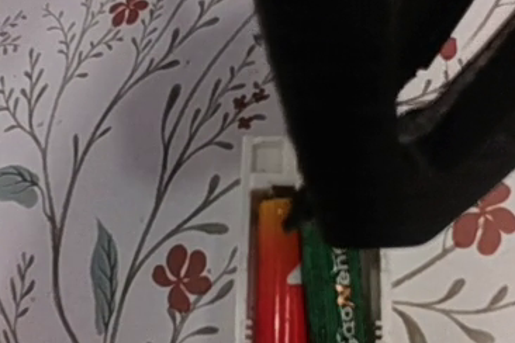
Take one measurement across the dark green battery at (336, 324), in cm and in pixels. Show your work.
Real size: about 1.1 cm
Endpoints: (308, 327), (371, 321)
Apparent size = sqrt((371 - 308)^2 + (327 - 321)^2) = 63 px
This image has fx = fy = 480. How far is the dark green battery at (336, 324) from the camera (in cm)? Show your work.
Distance = focal length * real size / apparent size = 480 * 1.1 / 63 = 8.4 cm
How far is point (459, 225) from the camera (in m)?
0.109
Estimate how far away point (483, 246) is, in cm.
10.7
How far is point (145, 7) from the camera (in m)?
0.143
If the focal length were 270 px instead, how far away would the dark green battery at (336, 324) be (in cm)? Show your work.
Distance = focal length * real size / apparent size = 270 * 1.1 / 63 = 4.7 cm
